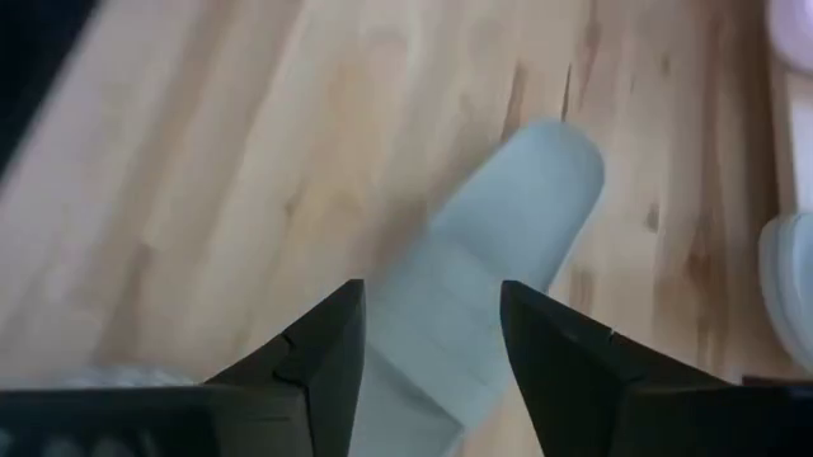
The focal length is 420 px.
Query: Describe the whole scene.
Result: A black gripper is over a light wooden surface with visible grain and darker streaks. A long, pale blue-grey item with a rounded end lies on the wood, partly between the gripper's fingers. Parts of a pinkish item and a pale, rounded item show at the right edge, and the top left corner is dark.
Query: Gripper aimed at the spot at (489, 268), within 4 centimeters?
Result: no
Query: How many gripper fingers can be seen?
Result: Two
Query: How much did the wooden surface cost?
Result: Can't tell from the photo.
